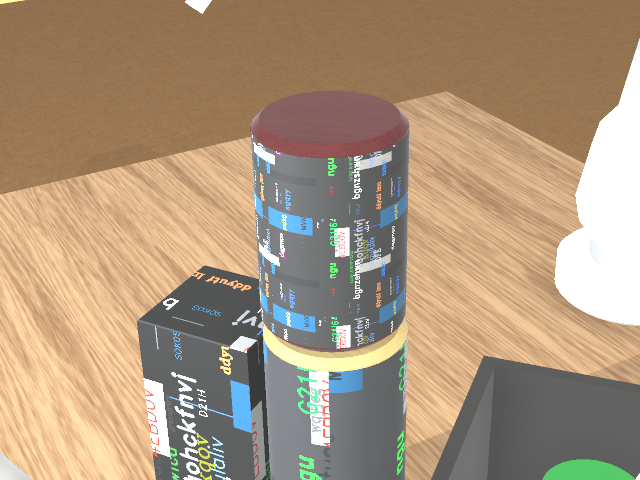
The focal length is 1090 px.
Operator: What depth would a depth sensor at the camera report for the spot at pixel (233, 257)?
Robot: 106.5 cm
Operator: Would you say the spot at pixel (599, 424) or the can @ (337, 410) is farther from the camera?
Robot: the spot at pixel (599, 424)
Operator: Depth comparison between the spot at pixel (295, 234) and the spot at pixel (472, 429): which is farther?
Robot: the spot at pixel (472, 429)
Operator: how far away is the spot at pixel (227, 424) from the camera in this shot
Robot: 59.9 cm
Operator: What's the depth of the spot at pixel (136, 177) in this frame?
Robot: 123.2 cm
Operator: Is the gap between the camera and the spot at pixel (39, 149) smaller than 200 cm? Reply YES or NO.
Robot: NO
